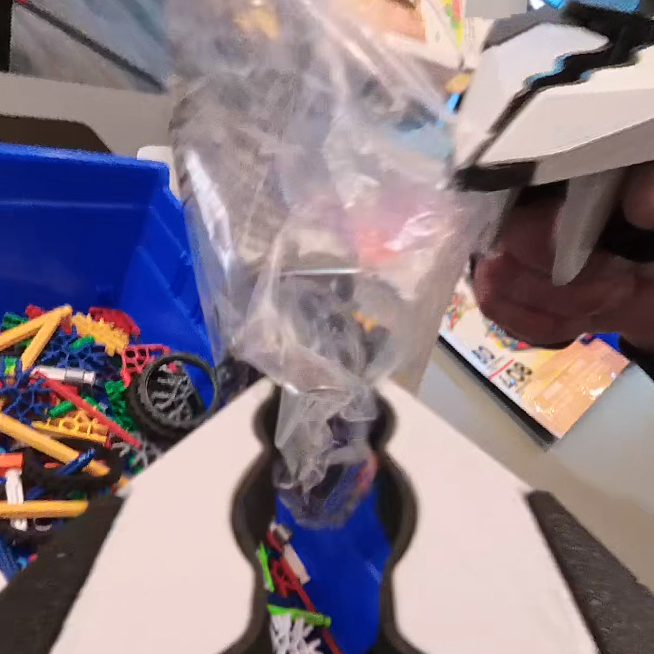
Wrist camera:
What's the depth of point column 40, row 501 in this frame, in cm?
24.0 cm
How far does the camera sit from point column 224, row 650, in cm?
6.2 cm
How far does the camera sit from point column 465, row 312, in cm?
60.0 cm
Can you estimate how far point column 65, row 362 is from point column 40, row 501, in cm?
9.0 cm
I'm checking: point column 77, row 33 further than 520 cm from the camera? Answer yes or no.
No
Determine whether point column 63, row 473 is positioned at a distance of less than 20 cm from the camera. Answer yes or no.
No
